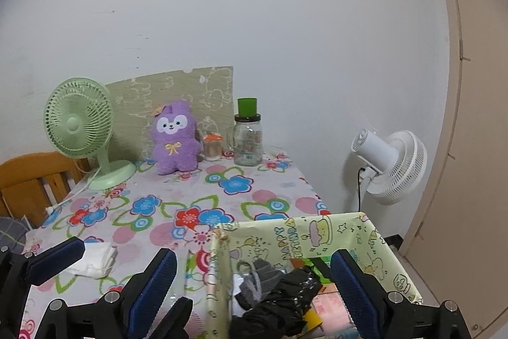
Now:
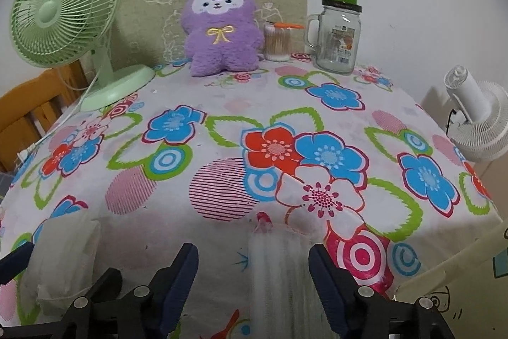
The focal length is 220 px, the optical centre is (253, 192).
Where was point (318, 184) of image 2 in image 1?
[202, 232]
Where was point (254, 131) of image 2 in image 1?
[182, 210]
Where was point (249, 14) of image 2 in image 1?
[190, 132]
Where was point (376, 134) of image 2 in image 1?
[247, 205]
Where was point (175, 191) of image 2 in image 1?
[143, 236]
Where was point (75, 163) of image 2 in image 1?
[92, 220]
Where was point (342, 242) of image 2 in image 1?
[205, 254]
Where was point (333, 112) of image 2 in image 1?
[227, 196]
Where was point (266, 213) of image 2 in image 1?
[177, 243]
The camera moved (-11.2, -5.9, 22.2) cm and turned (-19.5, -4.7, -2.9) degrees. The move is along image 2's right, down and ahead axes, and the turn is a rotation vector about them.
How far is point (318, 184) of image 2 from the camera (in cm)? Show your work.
In image 1: (202, 232)
Lens distortion: small
Corrected for the turn = (202, 232) rotated by (19.5, 4.7, 2.9) degrees = (221, 154)
Parallax in x = 221 - 318 = -97 px
Pixels from centre = 221 - 253 = -32 px
Depth = (focal length × move right - pixels from centre × move ahead) / parallax = (220 × (-11.2) - (-32) × 22.2) / (-97) = (-2464 - (-710.4)) / (-97) = -1753.6 / (-97) = 18.1 cm
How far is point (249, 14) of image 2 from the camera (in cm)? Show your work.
In image 1: (190, 132)
Lens distortion: too large to triangulate
Depth ≈ 29.0 cm
